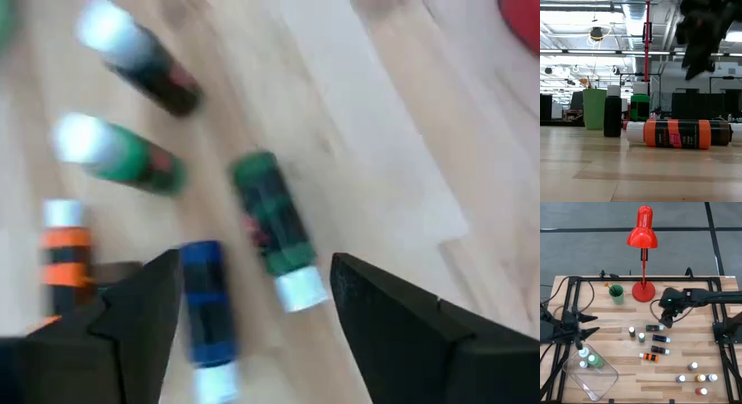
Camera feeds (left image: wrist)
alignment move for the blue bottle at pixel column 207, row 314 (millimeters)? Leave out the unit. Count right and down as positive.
(-22, +87)
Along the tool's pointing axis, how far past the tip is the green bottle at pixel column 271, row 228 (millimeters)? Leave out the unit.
104
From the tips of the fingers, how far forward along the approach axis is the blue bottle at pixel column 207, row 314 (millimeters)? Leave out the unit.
91
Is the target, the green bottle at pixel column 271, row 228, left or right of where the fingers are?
right
